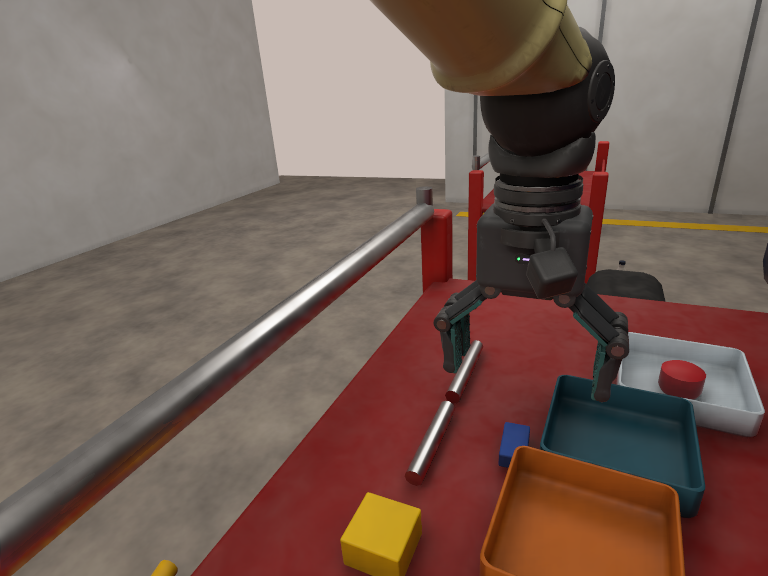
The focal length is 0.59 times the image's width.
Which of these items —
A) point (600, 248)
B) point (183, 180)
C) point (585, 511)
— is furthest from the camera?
point (183, 180)

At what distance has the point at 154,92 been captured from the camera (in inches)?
173.91

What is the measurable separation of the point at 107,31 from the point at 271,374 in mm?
3672

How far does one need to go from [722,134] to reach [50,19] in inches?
208.03

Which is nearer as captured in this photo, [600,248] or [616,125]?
[600,248]

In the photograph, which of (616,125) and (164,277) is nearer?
(164,277)

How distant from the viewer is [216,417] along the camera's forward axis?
1.85 m

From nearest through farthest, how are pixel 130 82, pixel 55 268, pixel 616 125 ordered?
pixel 55 268, pixel 616 125, pixel 130 82

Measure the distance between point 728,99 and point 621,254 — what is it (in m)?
1.62

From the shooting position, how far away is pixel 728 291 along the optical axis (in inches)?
100.77

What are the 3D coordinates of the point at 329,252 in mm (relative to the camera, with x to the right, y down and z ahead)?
(-422, -275, 3574)

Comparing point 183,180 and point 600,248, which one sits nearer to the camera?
point 600,248

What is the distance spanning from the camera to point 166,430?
32.1 cm

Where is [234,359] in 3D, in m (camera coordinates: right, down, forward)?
(-0.124, 0.059, 0.383)

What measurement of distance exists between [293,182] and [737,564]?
6.34 m

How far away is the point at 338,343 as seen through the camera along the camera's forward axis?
2.31m

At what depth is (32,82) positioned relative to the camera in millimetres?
3474

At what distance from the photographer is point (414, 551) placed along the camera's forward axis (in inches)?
14.79

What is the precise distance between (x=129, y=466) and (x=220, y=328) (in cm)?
236.1

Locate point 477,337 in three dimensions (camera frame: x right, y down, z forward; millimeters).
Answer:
(138, 73, 679)

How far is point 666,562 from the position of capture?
352 millimetres

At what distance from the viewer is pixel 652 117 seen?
12.378 ft
